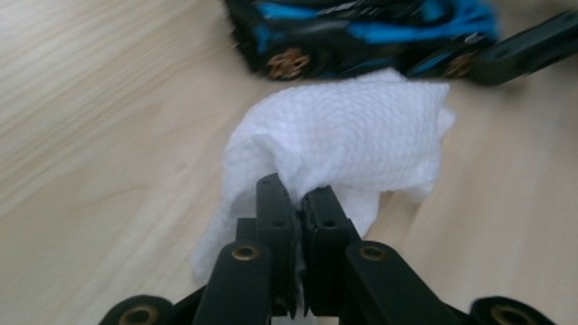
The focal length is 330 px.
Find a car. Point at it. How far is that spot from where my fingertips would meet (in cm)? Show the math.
Where the fingertips would meet: pixel (287, 202), depth ≈ 11.4 cm
Car: pixel (301, 38), depth ≈ 13.0 cm
Forward = object depth - fingertip depth = 13.0 - 11.4 = 1.6 cm
Right of the fingertips ≈ 0.7 cm
Down from the fingertips ≈ -6.5 cm
Distance = sqrt(forward^2 + right^2 + down^2) = sqrt(1.6^2 + 0.7^2 + (-6.5)^2) = 6.7 cm
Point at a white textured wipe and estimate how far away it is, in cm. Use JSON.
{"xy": [346, 134], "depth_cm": 10.0}
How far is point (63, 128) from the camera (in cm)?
12.4
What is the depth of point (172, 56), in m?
0.149
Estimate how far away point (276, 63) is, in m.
0.140
